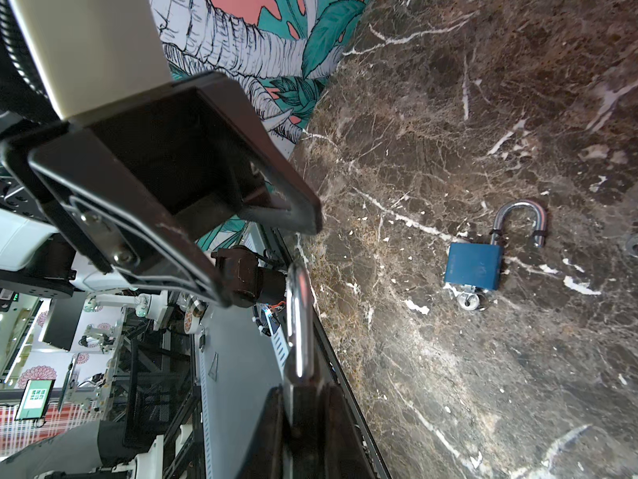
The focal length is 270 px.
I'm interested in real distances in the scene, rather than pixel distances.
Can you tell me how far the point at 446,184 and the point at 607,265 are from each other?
15.1 cm

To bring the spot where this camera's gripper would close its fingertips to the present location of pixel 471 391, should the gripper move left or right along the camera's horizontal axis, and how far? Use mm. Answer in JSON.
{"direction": "right", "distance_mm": 147}

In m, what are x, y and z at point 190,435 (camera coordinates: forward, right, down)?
(0.682, -0.349, 0.494)

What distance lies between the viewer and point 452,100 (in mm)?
347

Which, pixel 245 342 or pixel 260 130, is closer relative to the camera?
pixel 260 130

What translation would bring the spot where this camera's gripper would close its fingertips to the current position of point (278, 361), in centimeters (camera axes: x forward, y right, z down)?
(38.9, -6.7, 15.6)

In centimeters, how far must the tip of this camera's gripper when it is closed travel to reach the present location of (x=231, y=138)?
10.0

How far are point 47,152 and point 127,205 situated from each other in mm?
36

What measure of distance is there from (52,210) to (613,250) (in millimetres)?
340

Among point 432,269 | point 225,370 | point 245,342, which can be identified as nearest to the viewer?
point 432,269

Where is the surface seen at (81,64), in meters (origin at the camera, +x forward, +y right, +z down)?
(0.097, -0.090, -0.062)

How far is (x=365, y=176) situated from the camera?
16.99 inches

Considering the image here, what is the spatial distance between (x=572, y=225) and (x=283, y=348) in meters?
0.42

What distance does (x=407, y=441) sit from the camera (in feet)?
0.93

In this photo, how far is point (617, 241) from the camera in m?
0.21

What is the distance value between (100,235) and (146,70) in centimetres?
7.0

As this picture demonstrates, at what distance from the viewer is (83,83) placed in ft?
0.33

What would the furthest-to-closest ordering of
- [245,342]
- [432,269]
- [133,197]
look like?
1. [245,342]
2. [432,269]
3. [133,197]

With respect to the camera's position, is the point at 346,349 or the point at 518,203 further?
the point at 346,349

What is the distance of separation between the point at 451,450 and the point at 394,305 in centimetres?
13.9

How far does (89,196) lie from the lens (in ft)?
0.26

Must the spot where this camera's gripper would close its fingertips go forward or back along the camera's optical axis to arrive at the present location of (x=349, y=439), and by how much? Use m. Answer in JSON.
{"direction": "back", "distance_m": 0.026}

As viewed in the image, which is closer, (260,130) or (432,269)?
(260,130)

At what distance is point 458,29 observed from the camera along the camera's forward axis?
0.37 m

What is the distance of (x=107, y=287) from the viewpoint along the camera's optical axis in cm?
37.5

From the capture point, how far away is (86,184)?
0.08 meters

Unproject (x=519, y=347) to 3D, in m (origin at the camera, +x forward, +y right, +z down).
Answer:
(0.235, 0.167, 0.085)
